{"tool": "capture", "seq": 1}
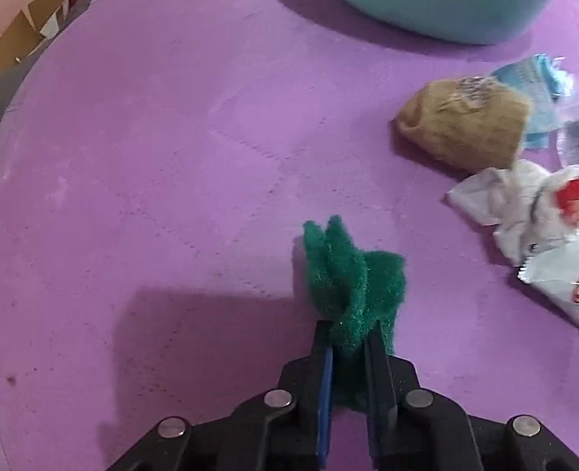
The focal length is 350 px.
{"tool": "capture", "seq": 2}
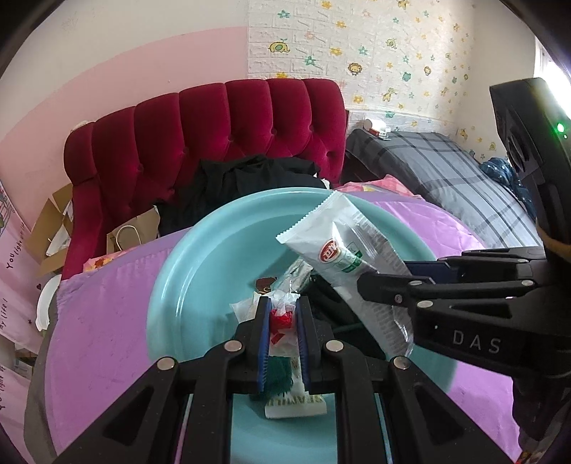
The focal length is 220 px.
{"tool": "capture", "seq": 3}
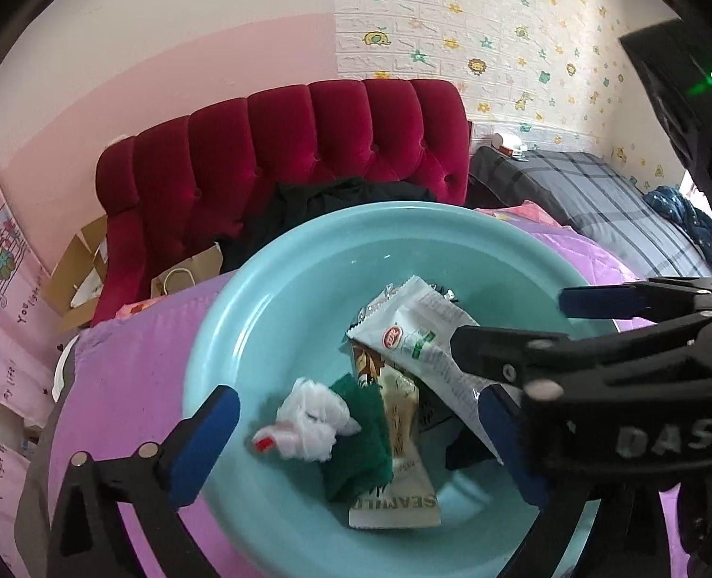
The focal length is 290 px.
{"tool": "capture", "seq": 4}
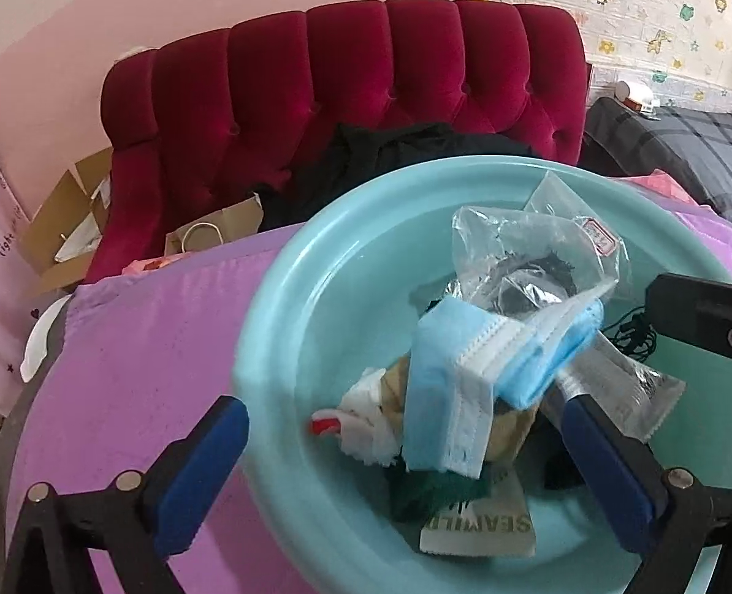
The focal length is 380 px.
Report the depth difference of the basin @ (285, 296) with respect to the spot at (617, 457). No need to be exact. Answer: I'd say 0.10 metres.
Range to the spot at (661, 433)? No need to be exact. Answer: Around 0.16 metres.
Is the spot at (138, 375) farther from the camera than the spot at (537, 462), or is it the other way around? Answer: The spot at (138, 375) is farther.
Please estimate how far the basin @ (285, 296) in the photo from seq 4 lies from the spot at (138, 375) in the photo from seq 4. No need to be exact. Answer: Roughly 0.16 metres.
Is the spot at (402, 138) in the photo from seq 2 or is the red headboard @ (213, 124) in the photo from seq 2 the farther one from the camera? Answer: The spot at (402, 138) in the photo from seq 2 is farther.
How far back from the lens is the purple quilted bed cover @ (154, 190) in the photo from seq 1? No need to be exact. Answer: About 0.17 metres from the camera.
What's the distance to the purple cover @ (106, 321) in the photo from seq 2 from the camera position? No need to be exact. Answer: 0.20 metres or so.
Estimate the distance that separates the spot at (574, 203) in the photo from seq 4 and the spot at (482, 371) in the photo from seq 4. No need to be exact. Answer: Around 0.14 metres, point to point.
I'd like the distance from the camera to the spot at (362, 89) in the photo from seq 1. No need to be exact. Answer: Approximately 0.20 metres.
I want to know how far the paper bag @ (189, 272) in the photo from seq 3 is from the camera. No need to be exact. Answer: 0.70 metres, roughly.
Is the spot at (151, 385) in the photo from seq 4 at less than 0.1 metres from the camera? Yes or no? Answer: No
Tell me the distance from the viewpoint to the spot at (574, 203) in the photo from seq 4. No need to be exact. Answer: Its depth is about 0.19 metres.
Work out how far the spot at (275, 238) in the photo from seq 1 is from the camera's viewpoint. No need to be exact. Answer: 0.16 metres from the camera.
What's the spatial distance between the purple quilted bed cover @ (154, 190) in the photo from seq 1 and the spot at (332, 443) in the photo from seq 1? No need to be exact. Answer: About 0.14 metres, straight-line.
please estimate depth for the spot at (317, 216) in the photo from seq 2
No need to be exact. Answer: It's about 0.15 metres away.
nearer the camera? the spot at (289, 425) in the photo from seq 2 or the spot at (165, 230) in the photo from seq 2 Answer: Pretty sure it's the spot at (289, 425) in the photo from seq 2.
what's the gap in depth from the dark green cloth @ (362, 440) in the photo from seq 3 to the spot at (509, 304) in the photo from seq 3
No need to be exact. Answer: My estimate is 0.06 metres.
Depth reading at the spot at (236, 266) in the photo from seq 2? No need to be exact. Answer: The depth is 0.23 metres.
